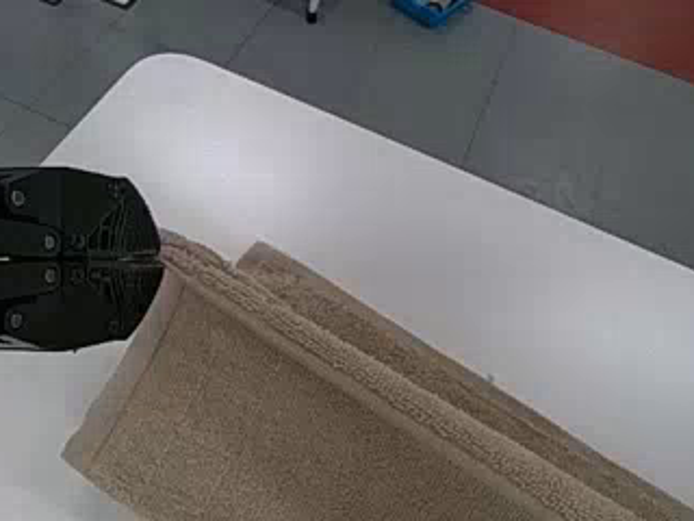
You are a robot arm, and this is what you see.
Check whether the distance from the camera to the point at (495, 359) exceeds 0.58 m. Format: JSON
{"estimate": false}

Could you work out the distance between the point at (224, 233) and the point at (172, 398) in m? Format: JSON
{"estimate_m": 0.110}

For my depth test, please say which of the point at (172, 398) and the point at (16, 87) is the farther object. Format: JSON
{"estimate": "point at (16, 87)"}

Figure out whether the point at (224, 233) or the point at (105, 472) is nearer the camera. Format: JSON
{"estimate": "point at (105, 472)"}

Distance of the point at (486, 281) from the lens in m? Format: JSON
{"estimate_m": 0.325}

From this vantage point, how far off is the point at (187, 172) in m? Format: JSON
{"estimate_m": 0.324}

